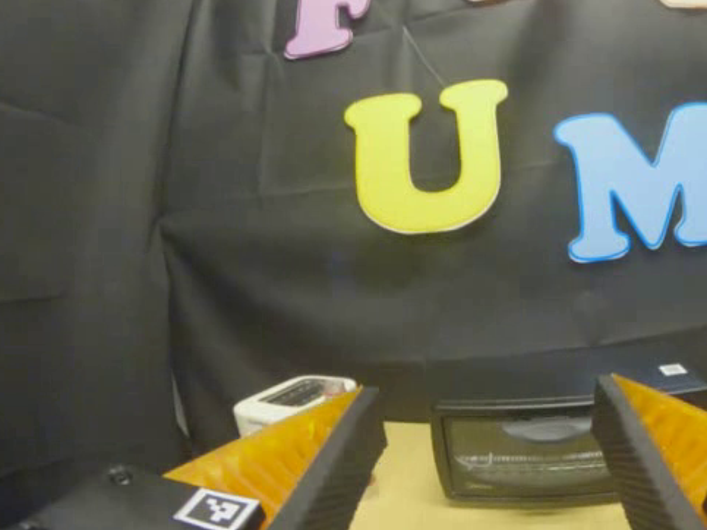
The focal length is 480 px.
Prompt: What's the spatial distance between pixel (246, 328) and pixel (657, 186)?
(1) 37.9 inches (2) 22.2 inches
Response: 1

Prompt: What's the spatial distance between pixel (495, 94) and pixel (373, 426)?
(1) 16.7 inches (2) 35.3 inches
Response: 2

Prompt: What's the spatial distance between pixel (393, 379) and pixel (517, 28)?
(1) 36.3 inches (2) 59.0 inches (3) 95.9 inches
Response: 1

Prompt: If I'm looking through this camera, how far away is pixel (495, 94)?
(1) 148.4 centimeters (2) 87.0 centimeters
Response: 2

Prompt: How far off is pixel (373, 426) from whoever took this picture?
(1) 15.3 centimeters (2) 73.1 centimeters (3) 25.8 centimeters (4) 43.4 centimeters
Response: 1

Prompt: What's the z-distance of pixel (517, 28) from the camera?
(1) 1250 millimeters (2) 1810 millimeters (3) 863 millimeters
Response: 3

